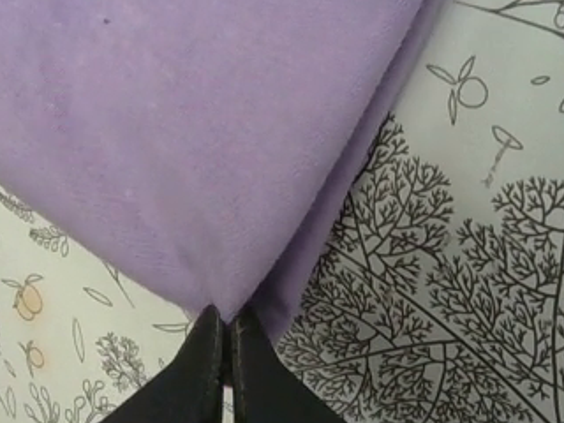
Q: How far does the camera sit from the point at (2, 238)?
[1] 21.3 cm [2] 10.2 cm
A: 1
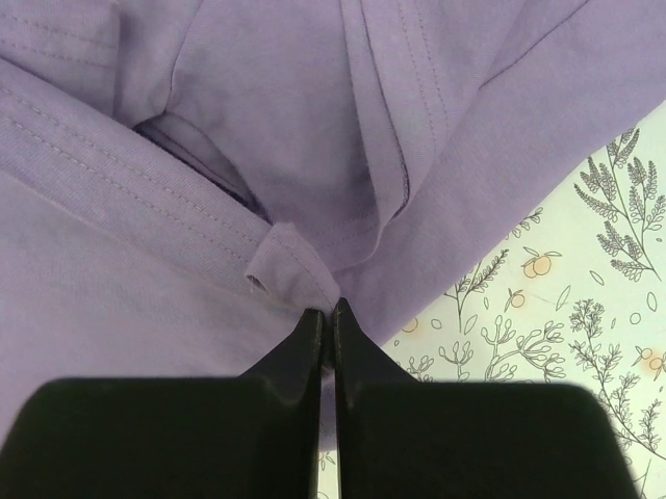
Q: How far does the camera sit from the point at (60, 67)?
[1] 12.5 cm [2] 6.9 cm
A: 1
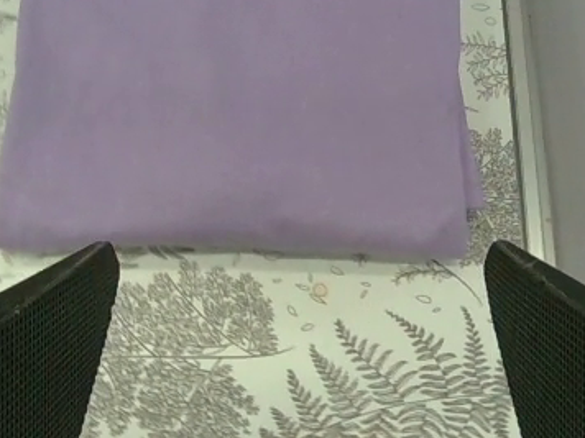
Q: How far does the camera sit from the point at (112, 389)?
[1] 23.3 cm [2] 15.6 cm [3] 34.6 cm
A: 3
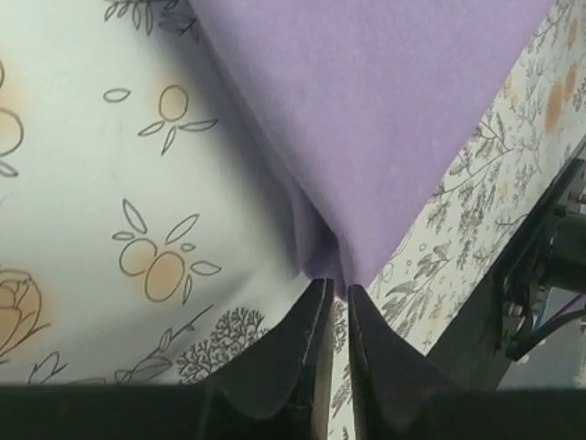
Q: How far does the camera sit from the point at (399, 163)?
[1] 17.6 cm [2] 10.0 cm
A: 1
